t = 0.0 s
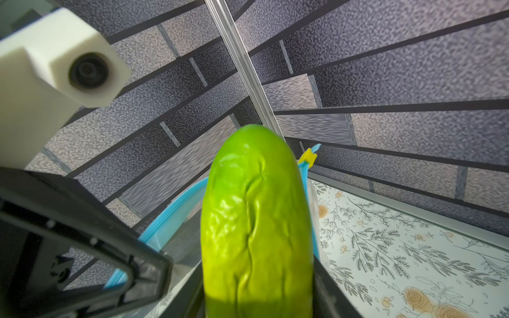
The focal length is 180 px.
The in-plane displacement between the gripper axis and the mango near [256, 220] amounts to 0.00 m left and 0.04 m up.
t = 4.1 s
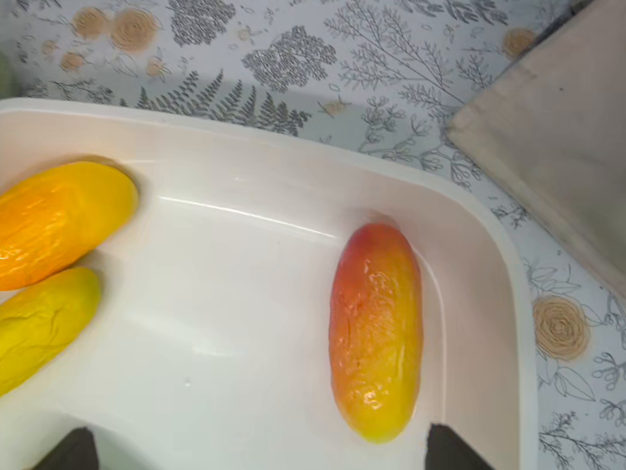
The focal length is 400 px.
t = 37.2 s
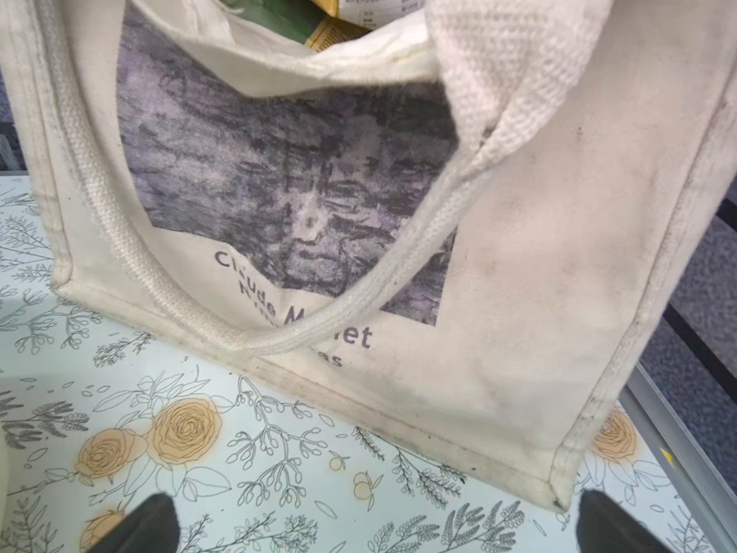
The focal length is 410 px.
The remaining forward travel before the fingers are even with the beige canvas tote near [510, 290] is 0.11 m.
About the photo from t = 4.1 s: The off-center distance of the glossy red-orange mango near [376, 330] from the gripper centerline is 0.07 m right.
